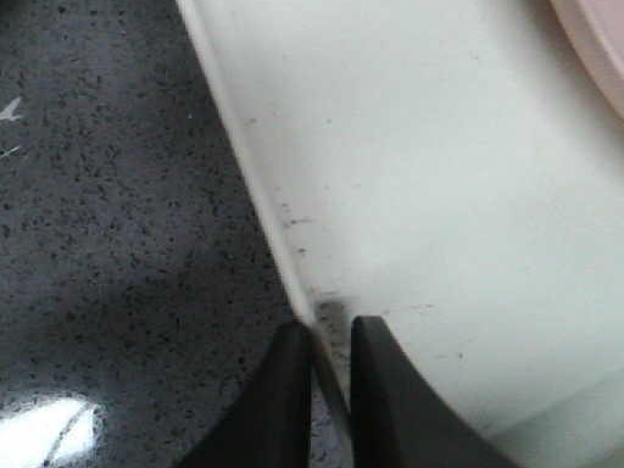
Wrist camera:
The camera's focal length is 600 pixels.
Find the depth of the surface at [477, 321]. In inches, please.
5.8 inches.
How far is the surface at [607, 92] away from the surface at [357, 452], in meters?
0.107 meters.
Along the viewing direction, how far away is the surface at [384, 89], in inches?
5.8 inches.
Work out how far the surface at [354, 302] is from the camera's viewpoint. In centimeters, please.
14.1 centimeters.
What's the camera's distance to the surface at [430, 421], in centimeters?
8.2 centimeters.
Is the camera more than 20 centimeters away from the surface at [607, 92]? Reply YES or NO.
NO.
